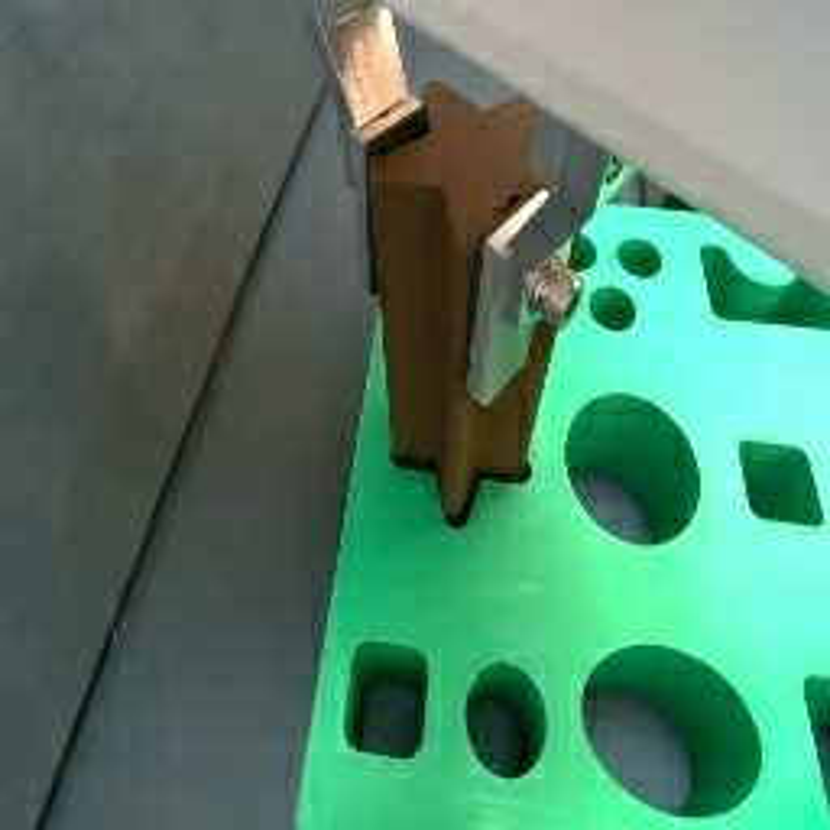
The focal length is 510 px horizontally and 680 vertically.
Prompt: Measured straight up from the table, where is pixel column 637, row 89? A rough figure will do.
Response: About 19 cm.

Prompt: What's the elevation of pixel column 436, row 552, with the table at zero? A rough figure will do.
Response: About 5 cm.

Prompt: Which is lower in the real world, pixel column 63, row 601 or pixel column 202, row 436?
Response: Pixel column 202, row 436.

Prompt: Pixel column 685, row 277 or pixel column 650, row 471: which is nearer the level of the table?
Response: Pixel column 650, row 471.

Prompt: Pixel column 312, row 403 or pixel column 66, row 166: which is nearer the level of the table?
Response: Pixel column 312, row 403.

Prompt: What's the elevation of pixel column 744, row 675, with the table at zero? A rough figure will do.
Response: About 5 cm.

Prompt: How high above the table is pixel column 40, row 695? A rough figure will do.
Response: About 2 cm.

